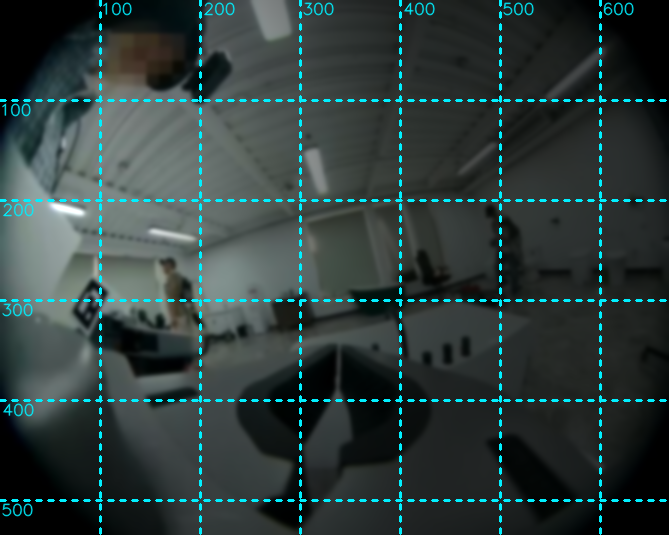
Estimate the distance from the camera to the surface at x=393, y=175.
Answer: Looks like 3.60 meters.
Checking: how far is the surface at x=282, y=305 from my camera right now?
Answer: The surface at x=282, y=305 sits about 3.88 meters away.
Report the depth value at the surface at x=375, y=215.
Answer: Close to 4.55 meters.
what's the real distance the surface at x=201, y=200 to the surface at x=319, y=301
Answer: Best guess: 3.86 meters.
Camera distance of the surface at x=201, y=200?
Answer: Approximately 2.60 meters.
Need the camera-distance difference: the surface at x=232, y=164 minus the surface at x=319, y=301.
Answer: Just about -2.35 meters.
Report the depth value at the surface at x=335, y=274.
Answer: About 4.59 meters.
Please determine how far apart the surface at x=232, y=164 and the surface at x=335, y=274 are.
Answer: roughly 3.59 meters
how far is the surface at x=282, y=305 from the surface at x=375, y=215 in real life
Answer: Approximately 3.66 meters.
